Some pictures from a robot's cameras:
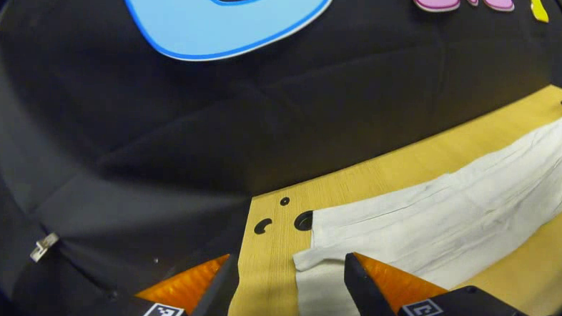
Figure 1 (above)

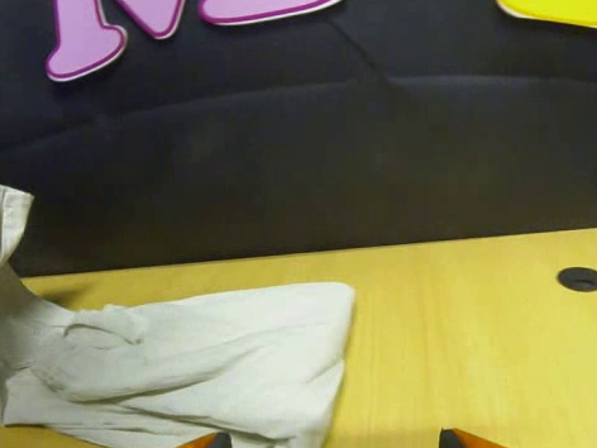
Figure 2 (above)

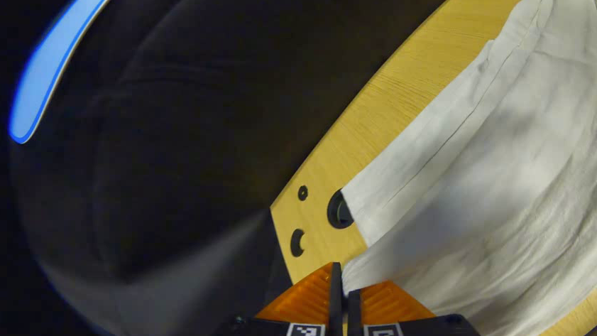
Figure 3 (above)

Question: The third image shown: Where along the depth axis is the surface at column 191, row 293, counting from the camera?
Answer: 33.2 cm

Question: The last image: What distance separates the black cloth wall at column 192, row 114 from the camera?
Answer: 22.2 cm

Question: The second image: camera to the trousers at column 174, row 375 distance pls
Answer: 27.4 cm

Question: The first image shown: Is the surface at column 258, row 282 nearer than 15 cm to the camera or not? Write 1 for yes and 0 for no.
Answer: 0

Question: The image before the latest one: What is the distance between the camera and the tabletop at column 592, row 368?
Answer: 22.1 cm

